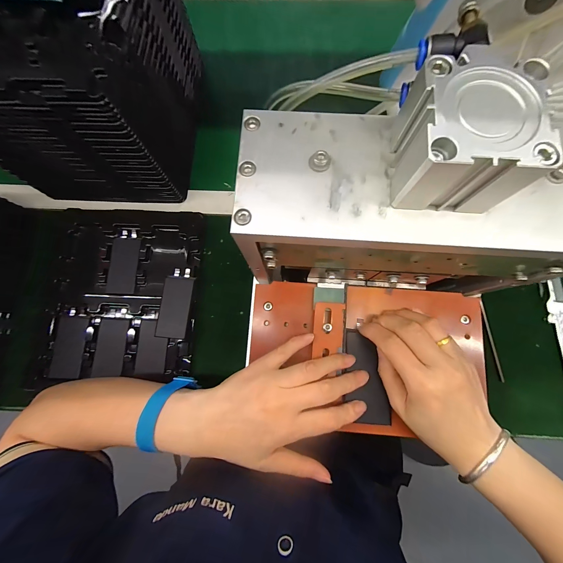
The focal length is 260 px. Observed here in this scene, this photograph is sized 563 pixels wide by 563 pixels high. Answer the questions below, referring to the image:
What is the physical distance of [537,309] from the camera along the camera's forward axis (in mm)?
367

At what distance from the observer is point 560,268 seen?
0.169 metres

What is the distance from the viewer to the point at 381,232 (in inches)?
5.68

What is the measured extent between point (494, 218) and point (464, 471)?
0.199 meters

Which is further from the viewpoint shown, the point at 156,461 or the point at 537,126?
the point at 156,461

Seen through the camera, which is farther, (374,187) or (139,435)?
(139,435)

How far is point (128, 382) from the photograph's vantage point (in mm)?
357

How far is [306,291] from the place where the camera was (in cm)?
27.3

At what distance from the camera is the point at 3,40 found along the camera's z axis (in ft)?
0.870

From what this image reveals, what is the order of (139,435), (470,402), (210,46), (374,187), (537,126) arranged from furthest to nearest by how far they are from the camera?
(210,46) → (139,435) → (470,402) → (374,187) → (537,126)

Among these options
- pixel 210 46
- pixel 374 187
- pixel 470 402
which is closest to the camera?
pixel 374 187

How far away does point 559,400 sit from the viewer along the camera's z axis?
0.350m

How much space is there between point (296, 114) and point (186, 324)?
0.973ft

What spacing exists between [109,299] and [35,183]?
0.668 feet

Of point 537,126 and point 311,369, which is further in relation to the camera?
point 311,369

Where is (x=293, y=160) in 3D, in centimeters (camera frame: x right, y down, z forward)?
(0.7, -7.0, 15.2)

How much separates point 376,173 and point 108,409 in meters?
0.402

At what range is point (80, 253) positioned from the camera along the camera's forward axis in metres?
0.397

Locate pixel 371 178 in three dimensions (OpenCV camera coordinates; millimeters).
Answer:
(51, -58, 148)

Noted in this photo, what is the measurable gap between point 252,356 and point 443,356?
16.6cm

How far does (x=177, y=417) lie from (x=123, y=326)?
0.198 meters

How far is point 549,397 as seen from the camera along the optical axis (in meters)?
0.353

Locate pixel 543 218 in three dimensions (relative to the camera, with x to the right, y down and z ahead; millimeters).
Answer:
(143, -34, 142)
